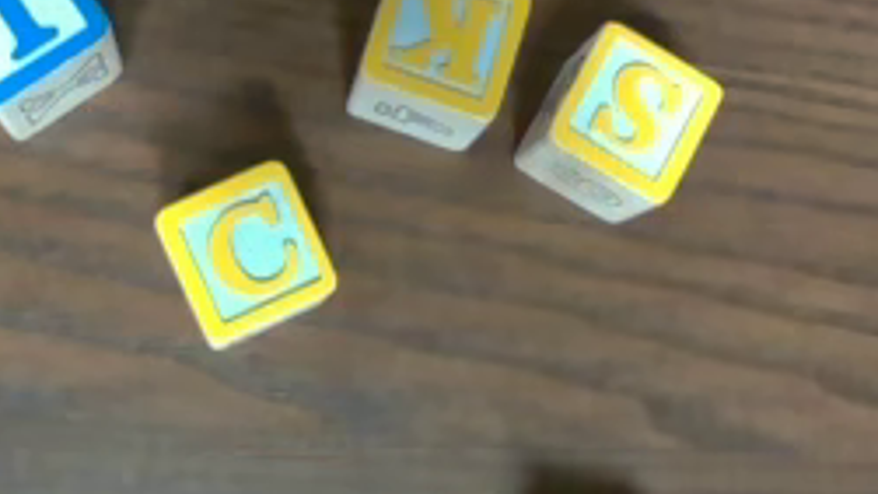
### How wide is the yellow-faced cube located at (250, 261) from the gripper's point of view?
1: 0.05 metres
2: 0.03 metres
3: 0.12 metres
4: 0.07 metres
2

